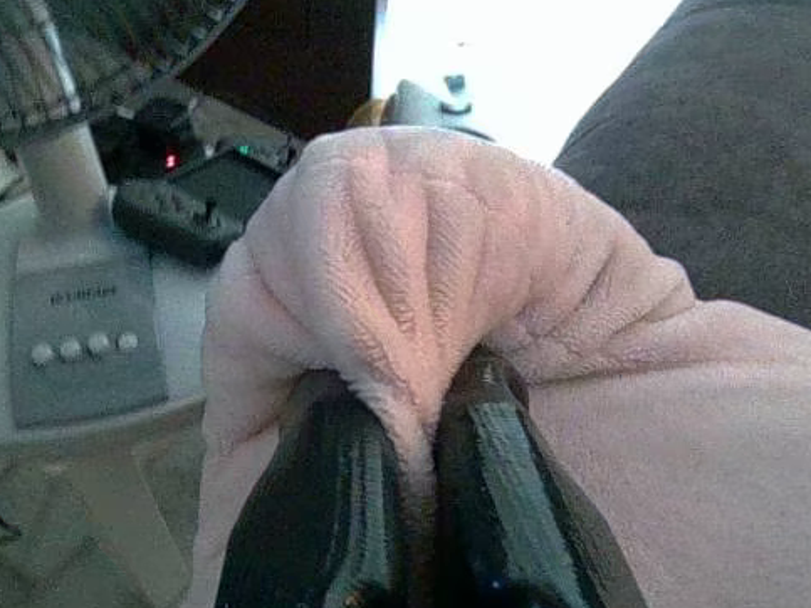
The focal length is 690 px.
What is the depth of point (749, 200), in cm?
29.7
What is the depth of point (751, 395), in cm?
10.7
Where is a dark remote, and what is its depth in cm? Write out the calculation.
Position in the image: (167, 219)
Endpoints: (158, 250), (186, 191)
Apparent span = sqrt((186 - 158)^2 + (250 - 191)^2) = 65 px
Actual span ≈ 5.2 cm
Depth = focal length * actual span / apparent span = 690 * 5.2 / 65 = 55.2 cm
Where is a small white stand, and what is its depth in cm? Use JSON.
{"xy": [57, 336], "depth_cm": 47.1}
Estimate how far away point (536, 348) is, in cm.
10.8
